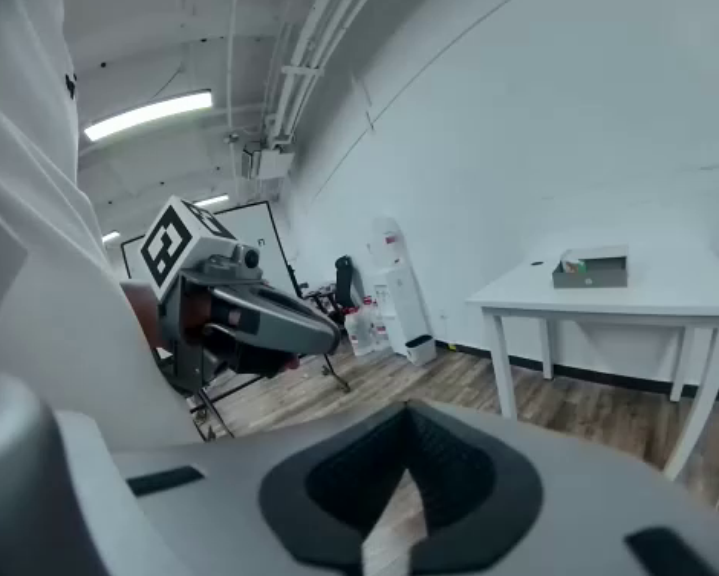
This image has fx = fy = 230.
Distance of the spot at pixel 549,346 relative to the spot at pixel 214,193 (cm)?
approx 552.2 cm
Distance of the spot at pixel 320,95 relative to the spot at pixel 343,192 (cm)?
approx 131.0 cm
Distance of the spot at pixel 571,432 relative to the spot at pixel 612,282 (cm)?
approx 77.7 cm
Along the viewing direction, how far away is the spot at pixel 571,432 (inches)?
Maybe 26.3 in.
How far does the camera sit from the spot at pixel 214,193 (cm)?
Roughly 419.5 cm.
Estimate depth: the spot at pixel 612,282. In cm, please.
Estimated at 40.8 cm.
